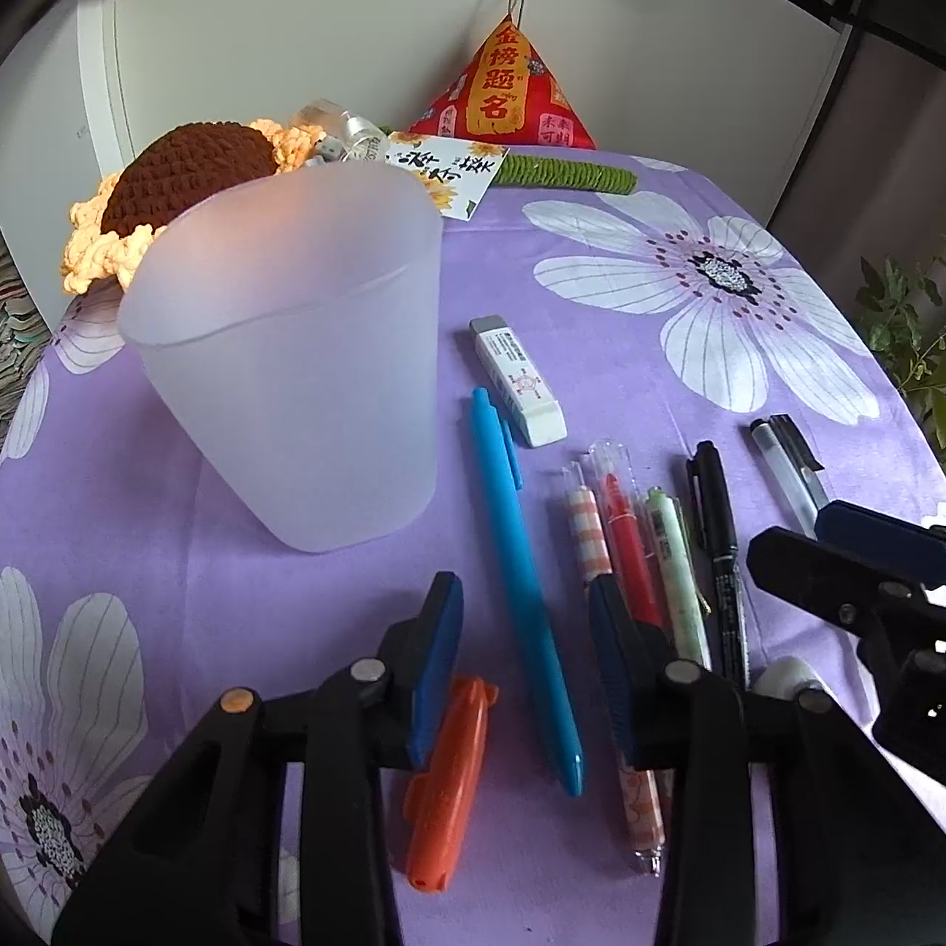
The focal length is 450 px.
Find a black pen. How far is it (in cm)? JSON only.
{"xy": [706, 473], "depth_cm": 16.1}
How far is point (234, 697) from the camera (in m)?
0.063
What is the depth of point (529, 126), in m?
0.352
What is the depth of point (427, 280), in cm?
7.8
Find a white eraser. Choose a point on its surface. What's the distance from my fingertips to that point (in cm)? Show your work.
Where the fingertips would meet: at (531, 590), depth ~ 13.1 cm
White eraser: at (523, 390), depth ~ 16.8 cm
Ahead = object depth - fingertip depth = 16.8 - 13.1 = 3.7 cm
Right of the fingertips ~ -0.3 cm
Down from the fingertips ~ -6.6 cm
Straight-line distance = sqrt(ahead**2 + right**2 + down**2) = sqrt(3.7**2 + (-0.3)**2 + (-6.6)**2) = 7.6 cm
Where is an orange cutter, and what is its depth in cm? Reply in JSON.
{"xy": [438, 802], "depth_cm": 9.4}
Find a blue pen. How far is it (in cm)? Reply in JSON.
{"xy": [491, 433], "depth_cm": 15.8}
